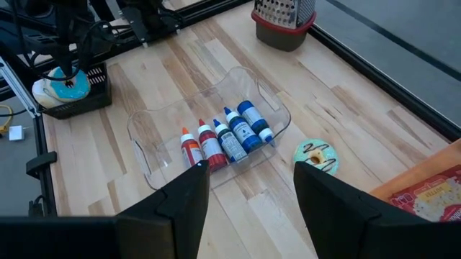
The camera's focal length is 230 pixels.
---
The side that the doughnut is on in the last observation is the right.
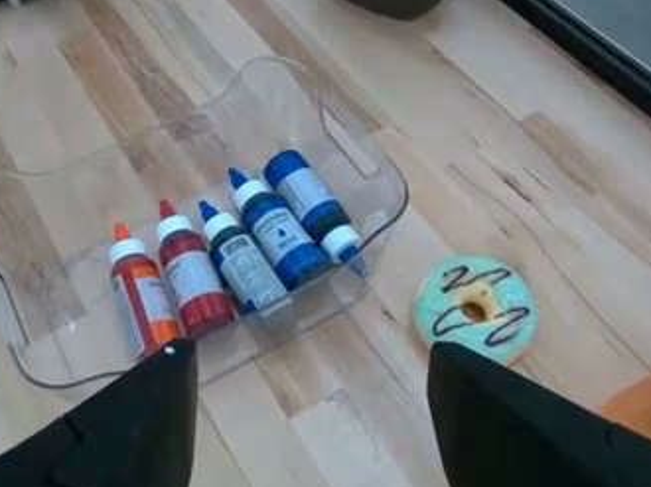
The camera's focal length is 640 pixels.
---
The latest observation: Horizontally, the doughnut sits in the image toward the right.
